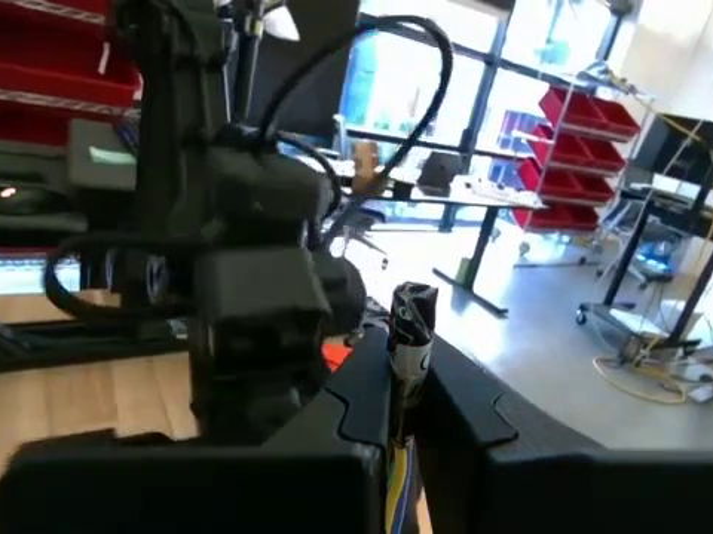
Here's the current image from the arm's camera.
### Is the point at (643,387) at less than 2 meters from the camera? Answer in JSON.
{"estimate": false}

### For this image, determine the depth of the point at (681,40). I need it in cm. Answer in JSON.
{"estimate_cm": 457.8}

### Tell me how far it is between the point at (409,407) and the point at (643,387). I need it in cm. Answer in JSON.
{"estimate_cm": 322.4}

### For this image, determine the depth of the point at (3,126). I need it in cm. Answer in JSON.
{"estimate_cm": 175.2}

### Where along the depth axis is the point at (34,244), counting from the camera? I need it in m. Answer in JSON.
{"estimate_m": 0.823}

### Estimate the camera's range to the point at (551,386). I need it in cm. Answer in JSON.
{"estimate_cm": 258.7}

